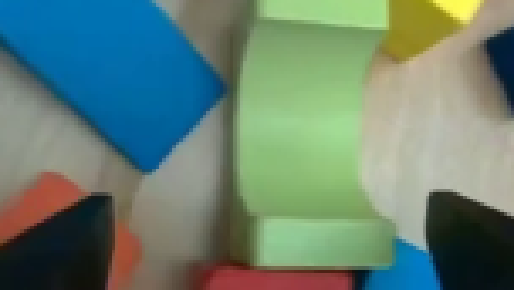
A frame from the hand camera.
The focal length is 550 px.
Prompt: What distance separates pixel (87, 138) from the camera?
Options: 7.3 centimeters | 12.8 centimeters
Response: 12.8 centimeters

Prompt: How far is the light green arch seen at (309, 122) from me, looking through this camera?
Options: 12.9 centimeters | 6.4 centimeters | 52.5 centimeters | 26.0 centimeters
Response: 12.9 centimeters

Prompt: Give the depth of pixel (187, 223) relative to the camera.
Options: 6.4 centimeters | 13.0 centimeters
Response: 13.0 centimeters

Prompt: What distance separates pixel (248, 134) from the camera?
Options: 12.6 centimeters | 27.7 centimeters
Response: 12.6 centimeters

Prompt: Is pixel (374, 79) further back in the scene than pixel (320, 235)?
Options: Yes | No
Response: Yes

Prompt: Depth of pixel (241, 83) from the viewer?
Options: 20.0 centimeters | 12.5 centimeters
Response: 12.5 centimeters

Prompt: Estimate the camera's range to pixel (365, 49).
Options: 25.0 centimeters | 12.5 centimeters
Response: 12.5 centimeters

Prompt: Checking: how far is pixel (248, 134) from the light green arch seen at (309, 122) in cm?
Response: 1.4 centimeters

